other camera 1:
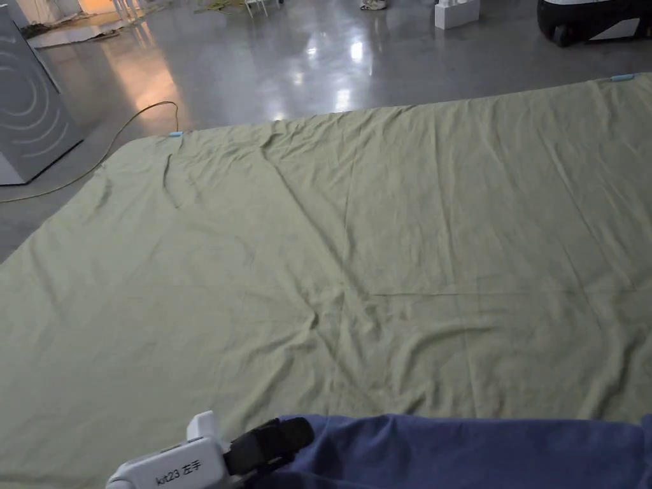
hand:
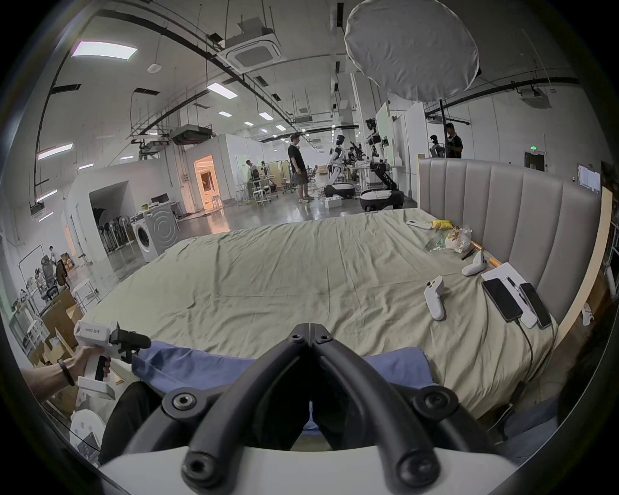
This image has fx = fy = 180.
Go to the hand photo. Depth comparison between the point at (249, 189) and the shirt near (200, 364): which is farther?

The point at (249, 189)

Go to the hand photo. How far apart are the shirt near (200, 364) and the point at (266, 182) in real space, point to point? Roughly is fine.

22 feet

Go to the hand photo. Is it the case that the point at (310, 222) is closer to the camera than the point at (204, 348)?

No

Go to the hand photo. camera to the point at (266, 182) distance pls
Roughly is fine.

21 feet

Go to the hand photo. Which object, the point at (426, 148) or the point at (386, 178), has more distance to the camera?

The point at (386, 178)

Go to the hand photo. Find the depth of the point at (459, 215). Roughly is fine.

2 feet

